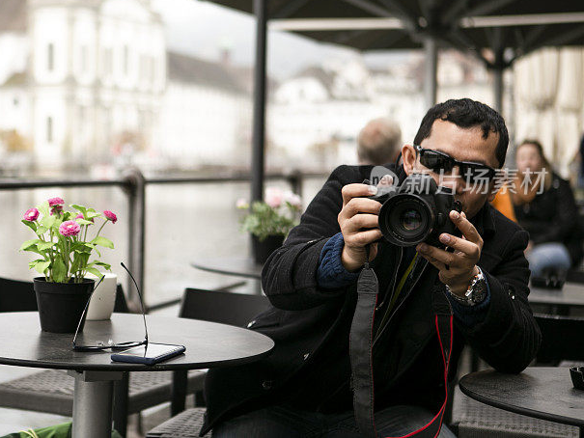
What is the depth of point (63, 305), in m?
1.568
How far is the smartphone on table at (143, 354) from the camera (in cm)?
140.3
